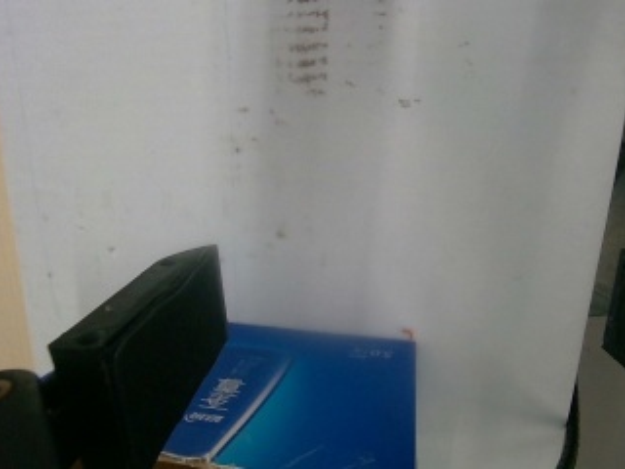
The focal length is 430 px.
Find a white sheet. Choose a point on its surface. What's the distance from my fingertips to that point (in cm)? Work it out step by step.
Where the fingertips would meet: pixel (407, 263), depth ≈ 11.4 cm
White sheet: pixel (426, 176), depth ≈ 33.1 cm
Ahead = object depth - fingertip depth = 33.1 - 11.4 = 21.7 cm
Right of the fingertips ≈ 3.3 cm
Down from the fingertips ≈ -5.3 cm
Straight-line distance = √(ahead² + right² + down²) = √(21.7² + 3.3² + (-5.3)²) = 22.6 cm
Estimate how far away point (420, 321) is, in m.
0.36
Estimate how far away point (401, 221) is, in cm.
34.2
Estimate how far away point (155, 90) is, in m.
0.34
